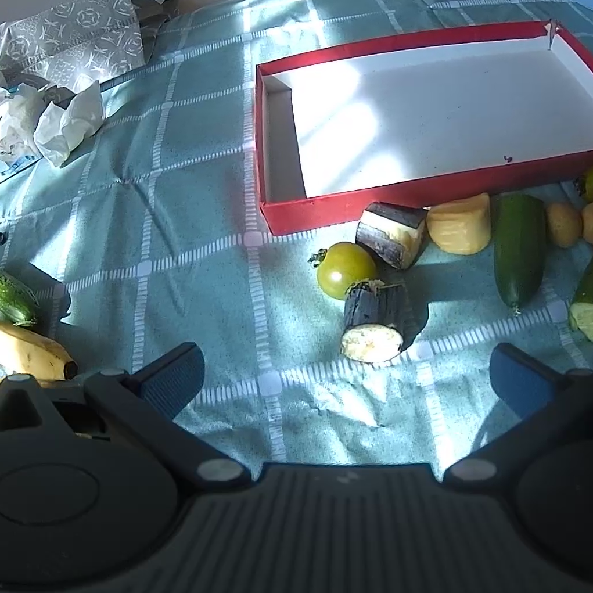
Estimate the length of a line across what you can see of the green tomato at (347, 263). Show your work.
Actual size ≈ 3.4 cm
Edge pixels: (318, 283), (366, 251)
Size in the image = sqrt((366 - 318)^2 + (283 - 251)^2) = 58 px
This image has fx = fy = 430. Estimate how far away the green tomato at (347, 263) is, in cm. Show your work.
Distance = focal length * actual size / size in the image = 430 * 3.4 / 58 = 25.2 cm
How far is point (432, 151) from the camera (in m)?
0.329
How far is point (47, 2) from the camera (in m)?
0.596
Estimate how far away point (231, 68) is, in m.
0.449
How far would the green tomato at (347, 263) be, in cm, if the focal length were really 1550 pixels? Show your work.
Distance = focal length * actual size / size in the image = 1550 * 3.4 / 58 = 90.9 cm
